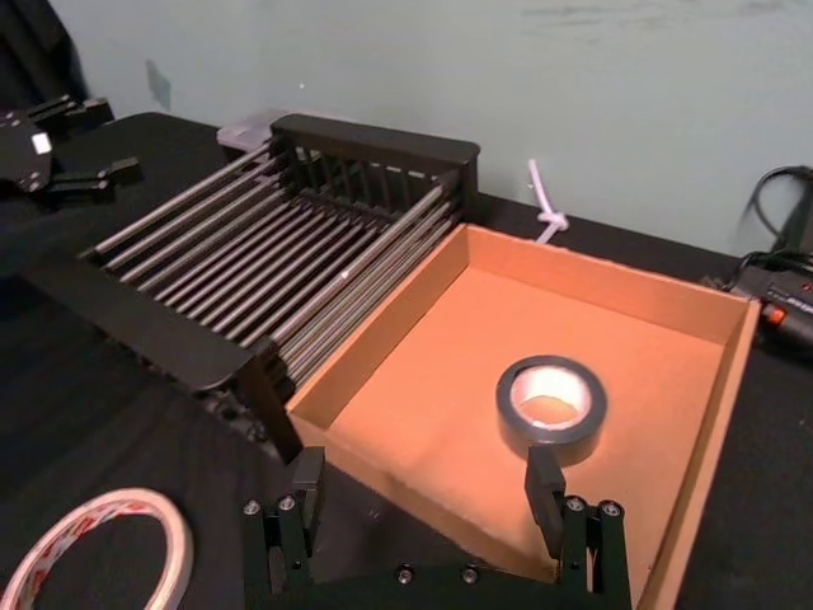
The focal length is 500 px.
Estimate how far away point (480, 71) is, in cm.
42.2
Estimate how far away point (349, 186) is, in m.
0.454
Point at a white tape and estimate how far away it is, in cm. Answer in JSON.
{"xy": [120, 502], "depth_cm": 28.3}
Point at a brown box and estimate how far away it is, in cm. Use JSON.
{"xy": [399, 406], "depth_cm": 31.5}
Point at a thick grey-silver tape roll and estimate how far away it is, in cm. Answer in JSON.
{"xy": [560, 378], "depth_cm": 29.2}
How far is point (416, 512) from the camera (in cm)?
25.9
